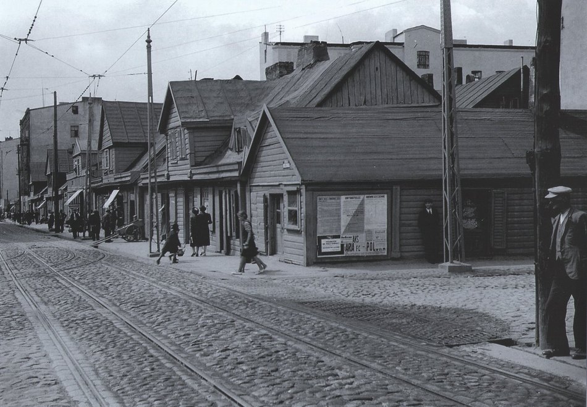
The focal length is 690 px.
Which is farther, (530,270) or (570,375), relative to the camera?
(530,270)

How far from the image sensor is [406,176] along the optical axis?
66.6 ft

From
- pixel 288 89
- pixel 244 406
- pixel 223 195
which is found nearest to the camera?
pixel 244 406

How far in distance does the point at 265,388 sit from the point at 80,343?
12.0ft

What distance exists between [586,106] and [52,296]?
1675 centimetres

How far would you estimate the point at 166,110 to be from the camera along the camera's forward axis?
33.7m

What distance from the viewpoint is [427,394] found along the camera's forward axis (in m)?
6.79

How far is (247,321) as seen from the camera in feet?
36.5

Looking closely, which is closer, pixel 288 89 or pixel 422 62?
pixel 288 89

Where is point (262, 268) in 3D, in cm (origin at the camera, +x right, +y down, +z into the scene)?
(-83, 174, 1866)

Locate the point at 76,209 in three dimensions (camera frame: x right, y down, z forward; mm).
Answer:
(-18776, 562, 59938)

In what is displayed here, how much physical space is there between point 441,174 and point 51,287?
11337mm

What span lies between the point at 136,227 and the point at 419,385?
3131 centimetres

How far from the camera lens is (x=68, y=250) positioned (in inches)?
1169

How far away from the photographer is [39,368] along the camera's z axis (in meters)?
8.20

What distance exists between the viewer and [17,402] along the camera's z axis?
6781mm

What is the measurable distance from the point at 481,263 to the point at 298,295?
8010mm

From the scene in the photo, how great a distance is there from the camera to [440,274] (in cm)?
1755

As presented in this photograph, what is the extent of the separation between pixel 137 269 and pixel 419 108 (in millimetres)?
11129

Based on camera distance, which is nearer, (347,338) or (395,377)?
(395,377)

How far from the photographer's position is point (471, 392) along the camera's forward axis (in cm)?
686

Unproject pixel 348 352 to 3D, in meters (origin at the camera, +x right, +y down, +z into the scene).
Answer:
(0.70, 1.90, 8.83)

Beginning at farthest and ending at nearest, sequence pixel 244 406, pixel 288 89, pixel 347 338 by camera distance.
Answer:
pixel 288 89 → pixel 347 338 → pixel 244 406
